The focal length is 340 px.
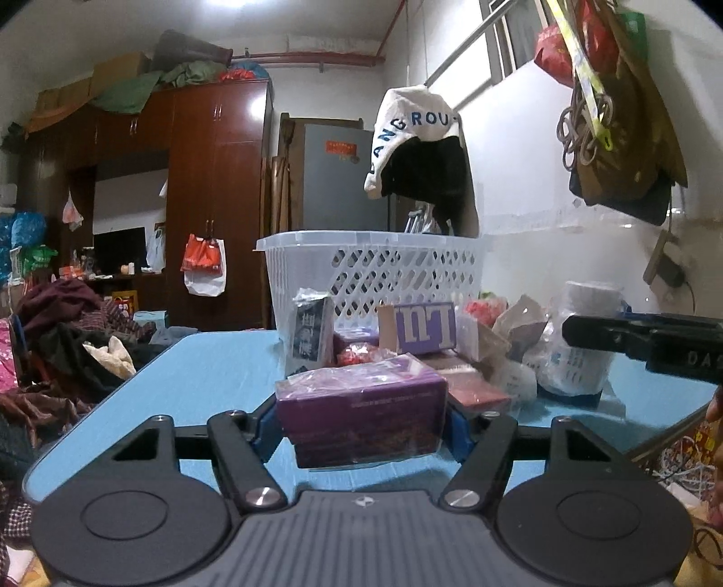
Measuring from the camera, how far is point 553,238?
3.134 feet

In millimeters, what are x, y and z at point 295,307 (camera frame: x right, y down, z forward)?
(-42, -8, 216)

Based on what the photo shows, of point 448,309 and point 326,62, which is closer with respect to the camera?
point 448,309

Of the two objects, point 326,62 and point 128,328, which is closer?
point 128,328

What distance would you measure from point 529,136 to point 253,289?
2.132 m

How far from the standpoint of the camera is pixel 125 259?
2.438m

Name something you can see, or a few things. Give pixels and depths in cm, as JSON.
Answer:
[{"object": "white lattice basket", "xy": [375, 276], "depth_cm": 34.7}, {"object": "blue table", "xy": [204, 379], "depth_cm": 28.7}, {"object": "cap", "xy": [420, 140], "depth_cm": 142.2}, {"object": "purple box", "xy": [362, 407], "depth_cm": 11.5}, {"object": "dark packet", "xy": [312, 332], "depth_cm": 21.8}]

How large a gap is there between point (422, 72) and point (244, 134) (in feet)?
4.671

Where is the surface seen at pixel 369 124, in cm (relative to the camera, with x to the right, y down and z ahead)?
(8.5, -190.6, 288.6)

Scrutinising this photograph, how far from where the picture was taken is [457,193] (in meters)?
1.443

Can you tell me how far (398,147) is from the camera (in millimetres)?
1349

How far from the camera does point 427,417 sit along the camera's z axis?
0.391 feet

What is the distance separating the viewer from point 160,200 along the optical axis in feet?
8.530

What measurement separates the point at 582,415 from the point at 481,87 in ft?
5.238

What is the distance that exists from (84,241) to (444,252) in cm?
350.9

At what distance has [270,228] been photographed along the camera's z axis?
269.2 centimetres

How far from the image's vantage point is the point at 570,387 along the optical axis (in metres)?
0.190

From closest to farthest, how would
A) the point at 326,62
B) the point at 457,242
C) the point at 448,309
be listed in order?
the point at 448,309 → the point at 457,242 → the point at 326,62
